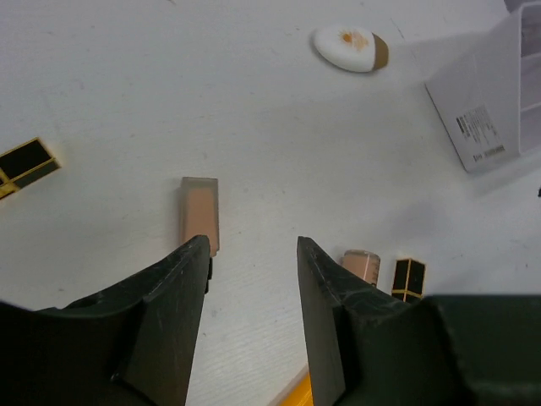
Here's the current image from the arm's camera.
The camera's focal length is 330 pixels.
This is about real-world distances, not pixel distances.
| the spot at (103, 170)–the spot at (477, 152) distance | 0.440m. |
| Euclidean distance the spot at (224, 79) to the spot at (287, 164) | 0.114m. |
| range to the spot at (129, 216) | 0.292m. |
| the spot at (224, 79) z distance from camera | 0.356m. |
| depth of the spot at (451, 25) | 0.517m. |
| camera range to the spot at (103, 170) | 0.293m. |
